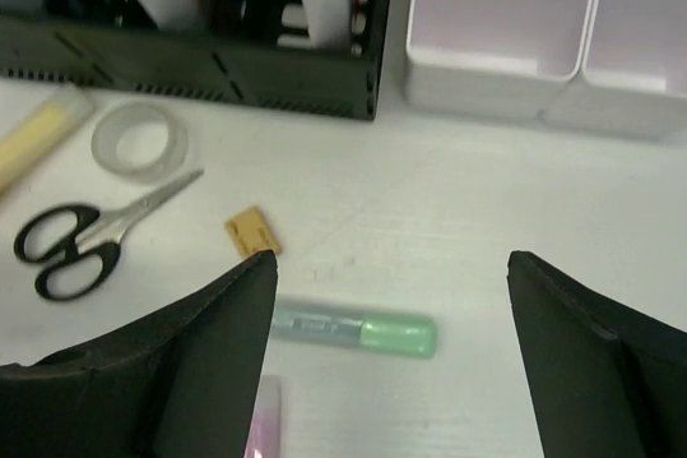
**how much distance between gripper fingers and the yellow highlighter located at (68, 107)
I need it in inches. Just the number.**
10.9

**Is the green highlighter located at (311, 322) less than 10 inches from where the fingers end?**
yes

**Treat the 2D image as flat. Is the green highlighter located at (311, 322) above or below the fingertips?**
below

